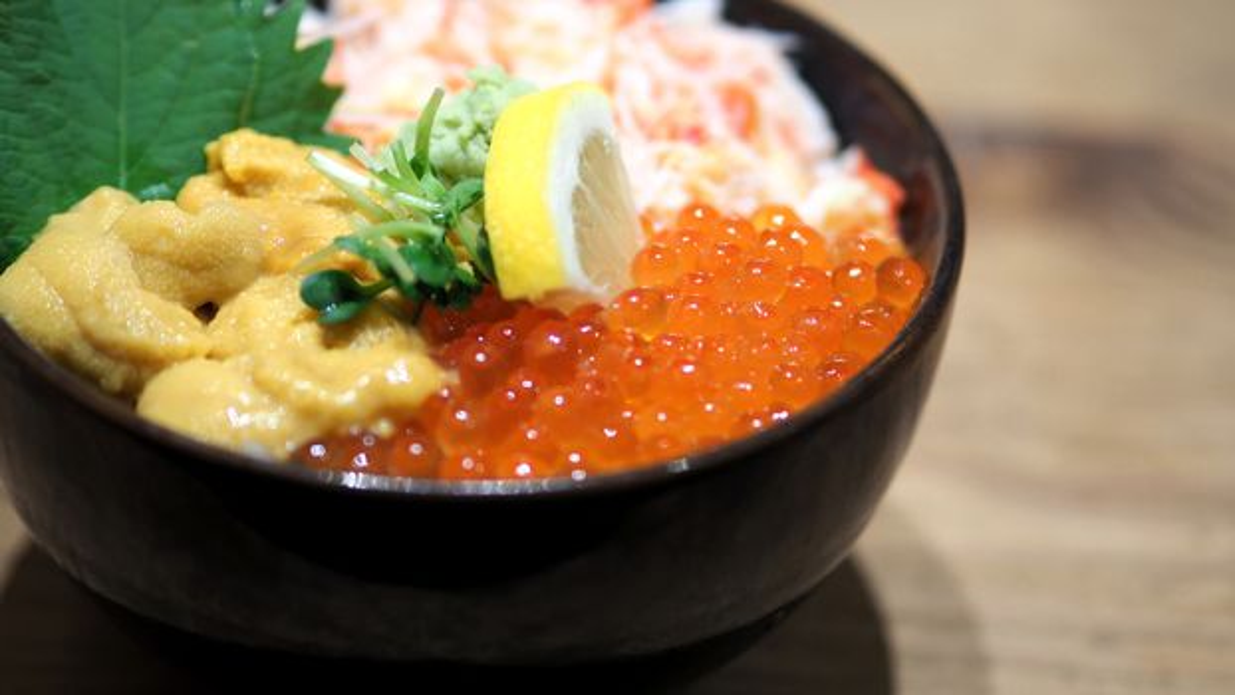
Width-wise, the lemon slice comes in at 27 millimetres.
The microgreen garnish is roughly 30 millimetres across.
The estimated length of the orange fish roe cluster is 88 millimetres.
The lemon slice appears at a camera distance of 290 millimetres.
Going straight from the lemon slice @ [558, 197] to the microgreen garnish @ [404, 231] covers 22 millimetres.
